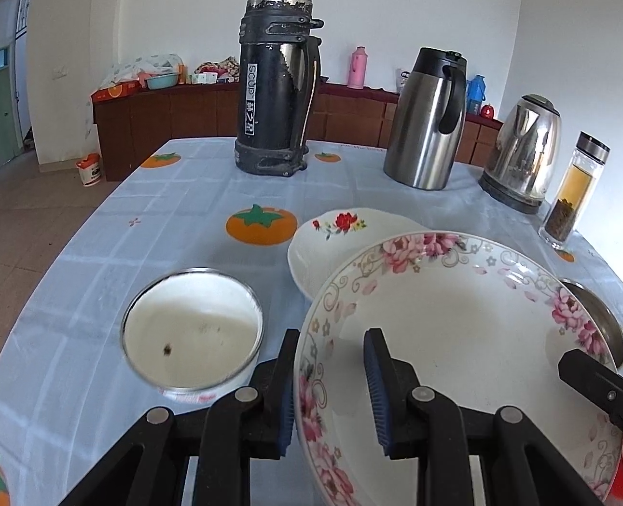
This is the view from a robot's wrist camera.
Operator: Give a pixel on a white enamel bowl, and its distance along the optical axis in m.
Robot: (193, 329), 0.229 m
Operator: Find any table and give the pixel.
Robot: (193, 198)
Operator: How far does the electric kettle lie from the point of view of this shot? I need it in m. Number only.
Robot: 0.464
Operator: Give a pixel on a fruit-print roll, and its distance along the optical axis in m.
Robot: not in view
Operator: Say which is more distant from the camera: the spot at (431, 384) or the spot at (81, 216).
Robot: spot at (81, 216)
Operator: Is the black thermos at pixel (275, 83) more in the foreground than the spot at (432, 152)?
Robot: yes
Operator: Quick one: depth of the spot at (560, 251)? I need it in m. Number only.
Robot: 0.395
